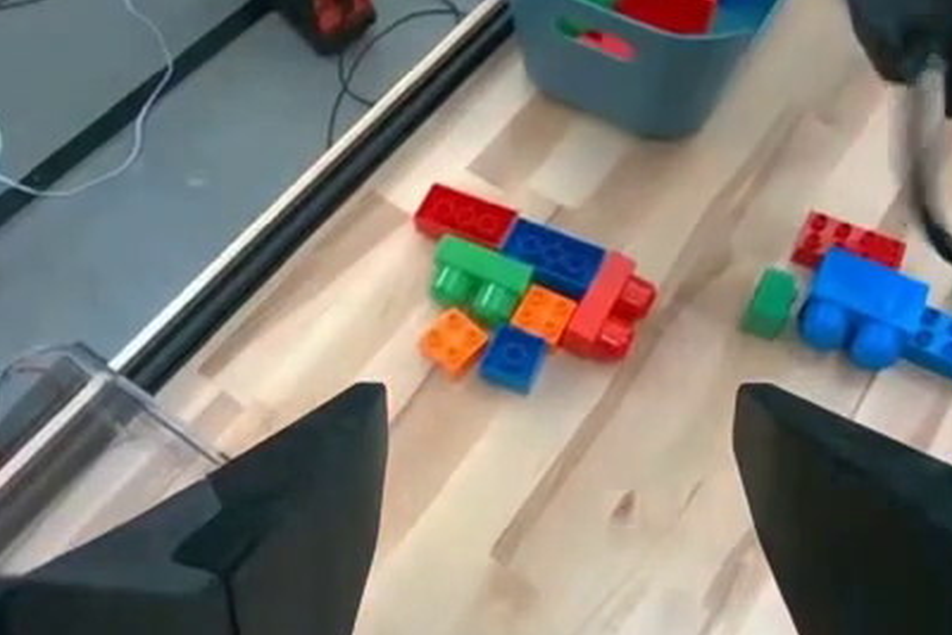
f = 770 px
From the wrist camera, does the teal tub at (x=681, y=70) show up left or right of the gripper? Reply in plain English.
Compared with the jaws, the teal tub at (x=681, y=70) is off to the right.

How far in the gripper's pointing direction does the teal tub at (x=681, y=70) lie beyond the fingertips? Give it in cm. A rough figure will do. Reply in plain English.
The approach-axis offset between the TCP and the teal tub at (x=681, y=70) is 41 cm.

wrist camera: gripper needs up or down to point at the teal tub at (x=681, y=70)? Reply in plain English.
In the camera picture, the jaws need to travel toward the teal tub at (x=681, y=70) by going up.

